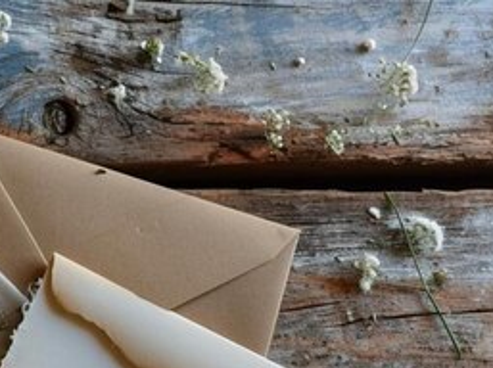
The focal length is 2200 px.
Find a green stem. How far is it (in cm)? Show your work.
Pixel: (422, 276)
Edge pixels: (386, 192), (459, 359)
Size in pixels = √((459 − 386)² + (359 − 192)²) = 182 px
Actual size ≈ 8.3 cm
Depth = focal length × actual size ÷ size in pixels = 2200 × 8.3 ÷ 182 = 100.3 cm
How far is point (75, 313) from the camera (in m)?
0.950
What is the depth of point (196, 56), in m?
1.006
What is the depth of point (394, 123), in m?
1.012
